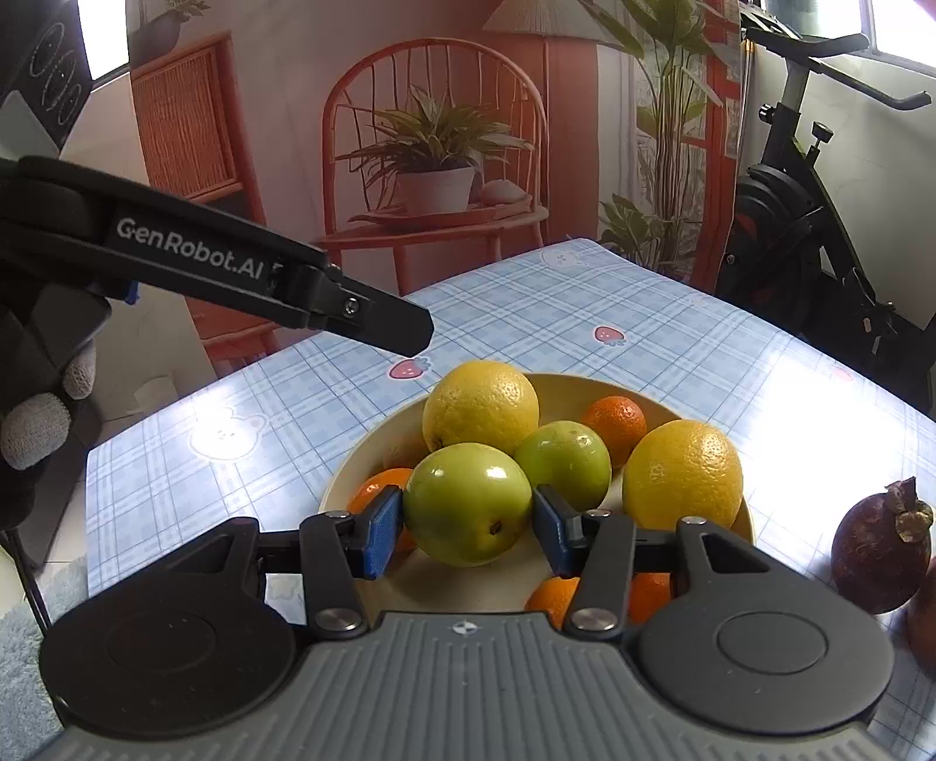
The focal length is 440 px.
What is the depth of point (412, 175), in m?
0.718
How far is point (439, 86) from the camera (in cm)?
63.1
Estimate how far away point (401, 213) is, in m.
0.755
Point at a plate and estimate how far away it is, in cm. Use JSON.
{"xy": [417, 582], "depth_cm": 17.8}
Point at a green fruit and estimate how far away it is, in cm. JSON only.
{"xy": [466, 497], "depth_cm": 11.9}
